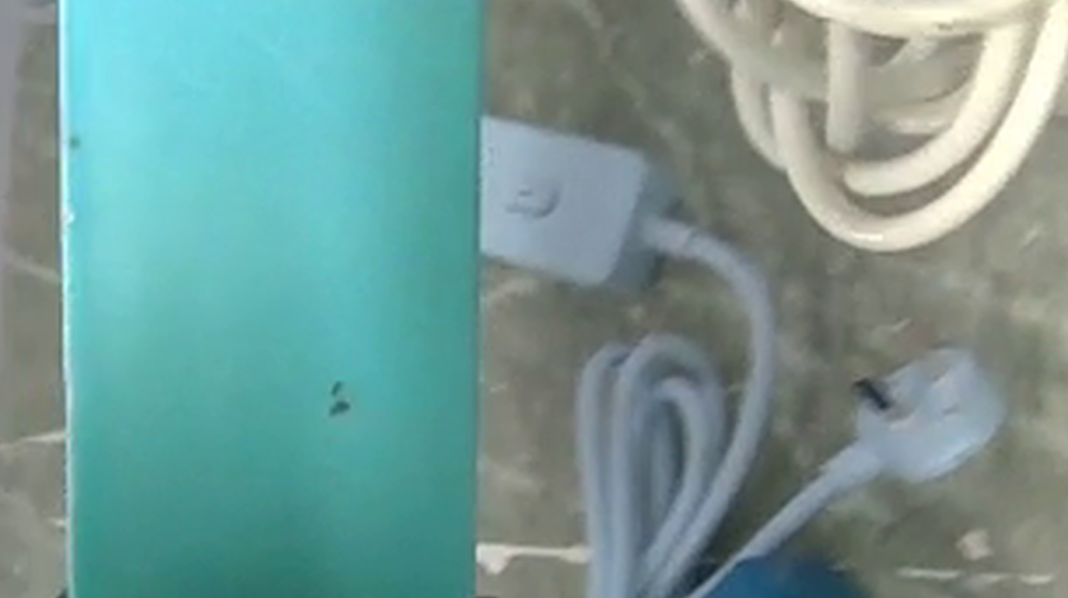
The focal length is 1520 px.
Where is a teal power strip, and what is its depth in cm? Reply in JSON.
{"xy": [274, 36], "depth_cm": 11.0}
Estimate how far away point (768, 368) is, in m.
0.461
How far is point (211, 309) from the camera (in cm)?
11.2
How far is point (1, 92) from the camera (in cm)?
71.6
